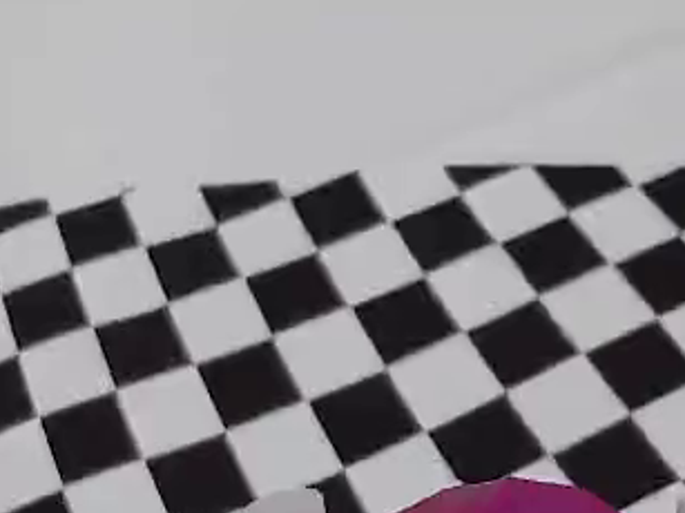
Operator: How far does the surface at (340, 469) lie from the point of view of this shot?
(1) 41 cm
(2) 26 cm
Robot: 2
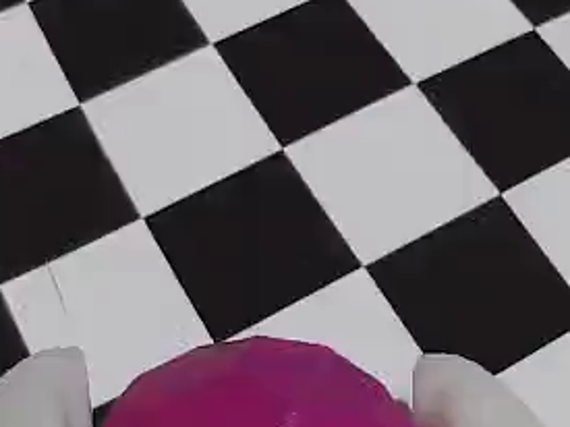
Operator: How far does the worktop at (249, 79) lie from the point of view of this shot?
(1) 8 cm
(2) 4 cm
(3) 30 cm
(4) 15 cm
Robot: 4
